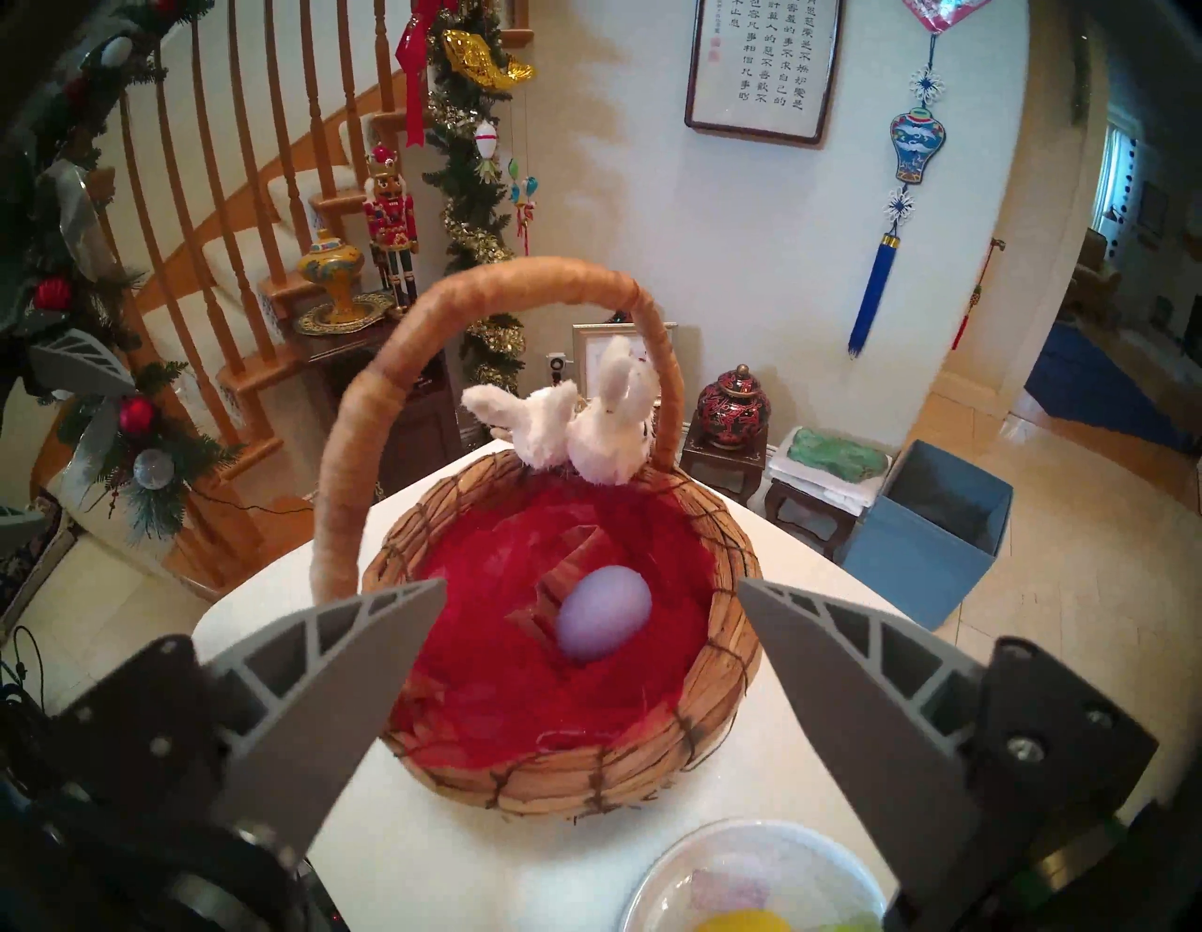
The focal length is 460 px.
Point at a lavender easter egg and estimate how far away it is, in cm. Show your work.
Pixel: (607, 606)
Edges: (560, 649), (641, 576)
Size in pixels = √((641 − 560)² + (649 − 576)²) = 109 px
Actual size ≈ 5.3 cm
Distance = focal length × actual size ÷ size in pixels = 460 × 5.3 ÷ 109 = 22.4 cm
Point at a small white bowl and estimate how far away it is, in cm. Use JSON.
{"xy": [786, 868], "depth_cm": 20.9}
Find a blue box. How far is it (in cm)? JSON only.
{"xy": [924, 545], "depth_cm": 108.1}
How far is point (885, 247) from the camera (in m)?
1.083
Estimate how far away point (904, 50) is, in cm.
80.2
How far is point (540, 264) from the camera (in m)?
0.140
